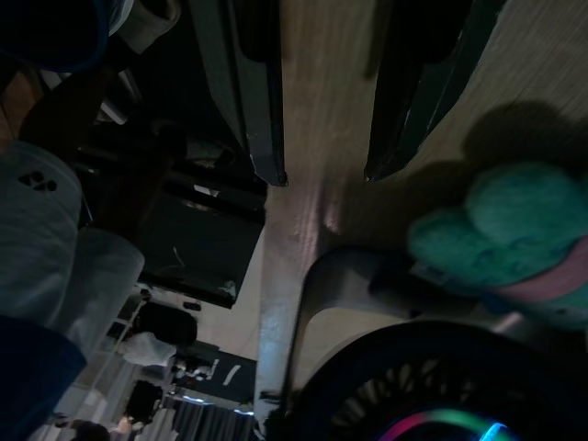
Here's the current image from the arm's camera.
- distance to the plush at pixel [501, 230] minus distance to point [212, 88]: 6.7 cm
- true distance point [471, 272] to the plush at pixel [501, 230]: 2.9 cm
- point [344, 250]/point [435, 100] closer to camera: point [435, 100]
